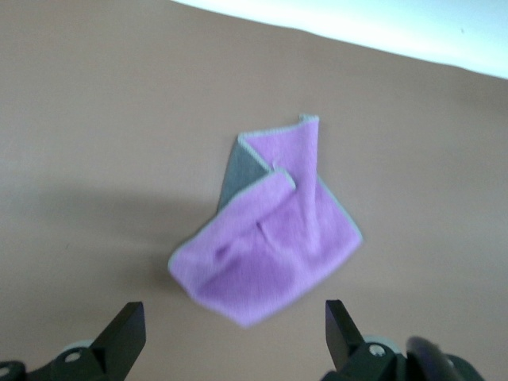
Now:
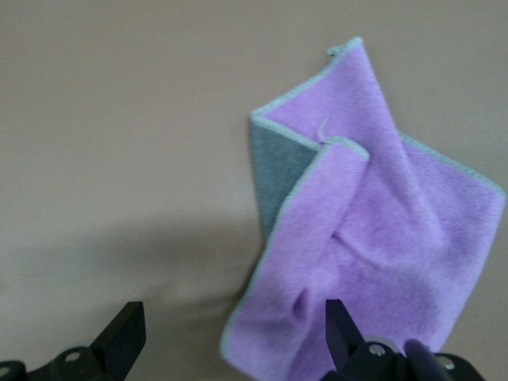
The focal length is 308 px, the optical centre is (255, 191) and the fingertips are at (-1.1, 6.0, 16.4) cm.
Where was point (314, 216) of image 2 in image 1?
[250, 208]
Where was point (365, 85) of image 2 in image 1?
[309, 146]
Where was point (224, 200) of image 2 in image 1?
[202, 180]
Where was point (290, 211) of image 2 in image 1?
[238, 200]
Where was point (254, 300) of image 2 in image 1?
[197, 241]
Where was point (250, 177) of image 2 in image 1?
[223, 173]
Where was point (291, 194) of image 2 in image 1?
[242, 191]
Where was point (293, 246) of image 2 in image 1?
[231, 221]
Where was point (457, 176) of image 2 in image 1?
[341, 218]
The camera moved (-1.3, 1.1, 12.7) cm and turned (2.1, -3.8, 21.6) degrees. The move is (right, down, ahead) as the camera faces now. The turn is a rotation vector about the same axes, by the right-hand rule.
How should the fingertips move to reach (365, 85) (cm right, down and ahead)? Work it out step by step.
In image 1: (309, 146)
Lens distortion: small
Corrected for the turn = (309, 146) rotated by (-2.1, 3.8, -21.6) degrees = (311, 136)
Disparity in x = 311 - 365 = -54 px
Pixels from centre = 311 - 255 = 56 px
Depth = (focal length * move right - pixels from centre * move ahead) / disparity = (308 * (-1.3) - 56 * 12.7) / (-54) = (-400.4 - 711.2) / (-54) = -1111.6 / (-54) = 20.6 cm
Right of the camera = (x - centre x) * depth / focal length = (365 - 255) * 20.6 / 308 = 7.4 cm
Down from the camera = (y - centre y) * depth / focal length = (85 - 191) * 20.6 / 308 = -7.1 cm
Offset = (right, down, depth) - fingertips = (7.4, -7.1, 20.6) - (-1.1, 6.0, 16.4) = (8.5, -13.1, 4.2) cm
If I closed now, would that point be between the fingertips? no
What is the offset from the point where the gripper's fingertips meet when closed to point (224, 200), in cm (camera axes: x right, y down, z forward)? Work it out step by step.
In image 1: (202, 180)
Lens distortion: small
Corrected for the turn = (202, 180) rotated by (-2.1, 3.8, -21.6) degrees = (224, 207)
Disparity in y = 207 - 200 = 7 px, too small to triangulate
Depth: about 20.4 cm
Right of the camera = (x - centre x) * depth / focal length = (224 - 255) * 20.4 / 308 = -2.1 cm
Down from the camera = (y - centre y) * depth / focal length = (200 - 191) * 20.4 / 308 = 0.6 cm
Offset = (right, down, depth) - fingertips = (-2.1, 0.6, 20.4) - (-1.1, 6.0, 16.4) = (-1.0, -5.4, 4.0) cm
If I closed now, would that point be between the fingertips? no
